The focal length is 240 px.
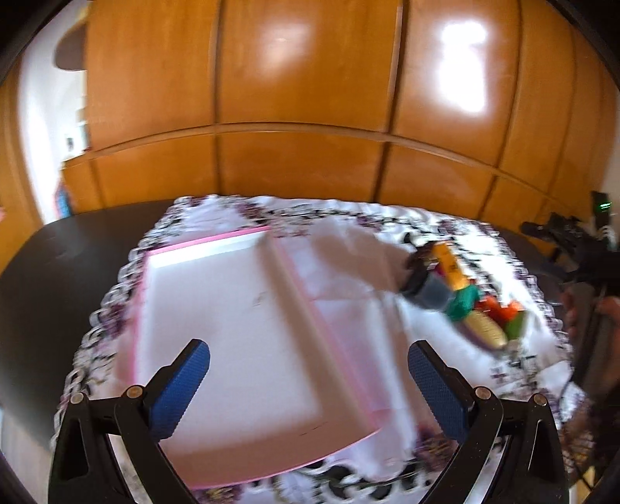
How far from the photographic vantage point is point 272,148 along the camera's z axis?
1.542 ft

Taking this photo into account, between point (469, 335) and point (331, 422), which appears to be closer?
point (331, 422)

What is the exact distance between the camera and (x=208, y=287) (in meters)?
0.29

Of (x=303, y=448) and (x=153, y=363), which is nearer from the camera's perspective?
(x=303, y=448)

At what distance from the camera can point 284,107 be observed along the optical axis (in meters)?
0.41

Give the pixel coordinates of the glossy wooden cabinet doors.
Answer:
(302, 97)

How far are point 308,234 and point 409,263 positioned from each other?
17.2cm

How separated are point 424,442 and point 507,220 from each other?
2.771 feet

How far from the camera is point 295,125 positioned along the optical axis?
0.44 meters

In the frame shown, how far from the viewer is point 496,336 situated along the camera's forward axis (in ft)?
0.78

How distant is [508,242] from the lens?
1.629 feet

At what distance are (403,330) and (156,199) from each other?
619 mm

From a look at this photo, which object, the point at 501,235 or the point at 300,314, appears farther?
the point at 501,235

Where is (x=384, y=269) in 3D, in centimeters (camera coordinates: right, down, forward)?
(11.7, -0.2, 35.1)

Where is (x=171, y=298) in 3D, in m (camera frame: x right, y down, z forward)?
(-0.173, 0.035, 0.267)

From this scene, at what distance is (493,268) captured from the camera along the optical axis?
39.5 centimetres

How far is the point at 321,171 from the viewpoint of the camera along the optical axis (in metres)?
0.52

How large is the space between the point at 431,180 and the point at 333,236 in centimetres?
36.4
